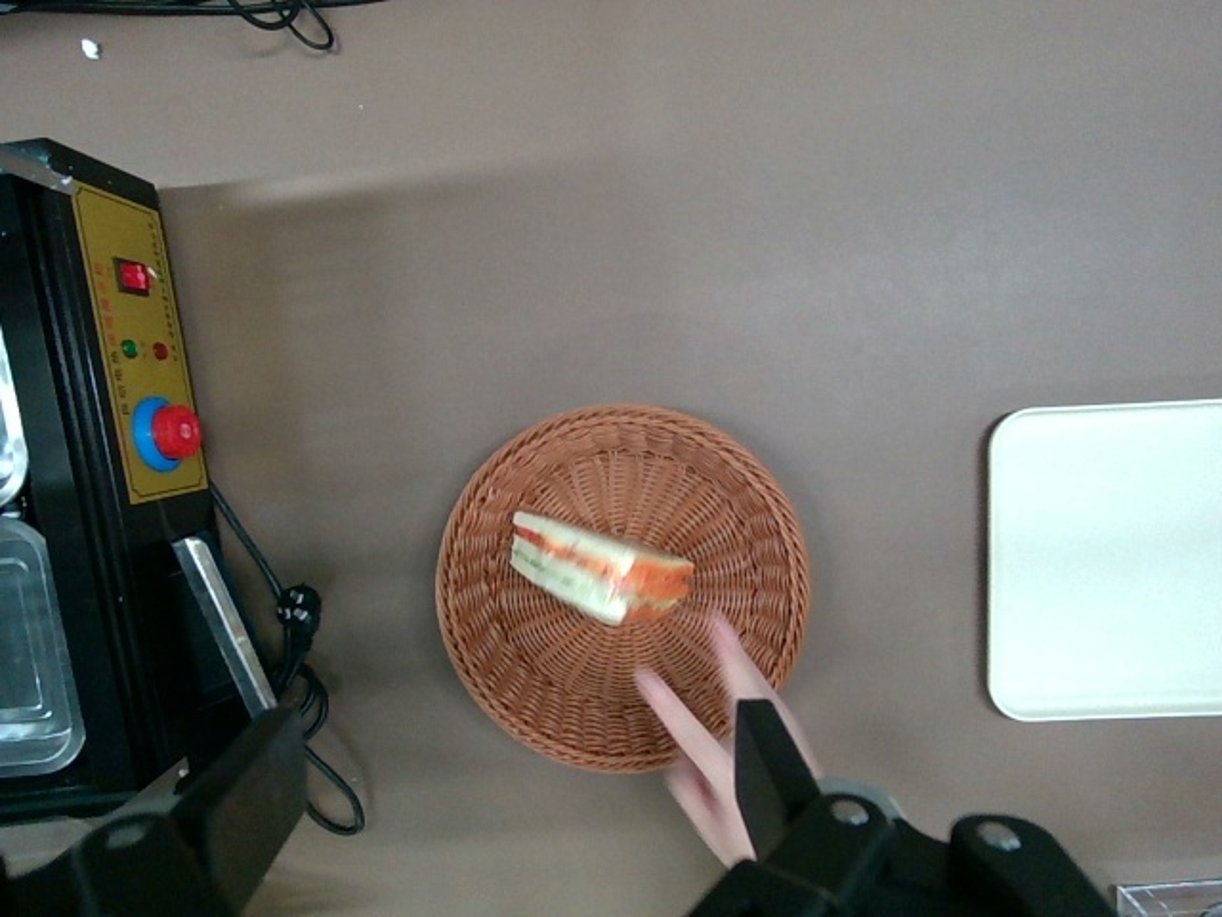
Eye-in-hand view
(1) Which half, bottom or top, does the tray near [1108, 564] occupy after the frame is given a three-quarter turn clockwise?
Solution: Top
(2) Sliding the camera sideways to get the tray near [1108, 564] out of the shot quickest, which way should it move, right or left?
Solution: Left
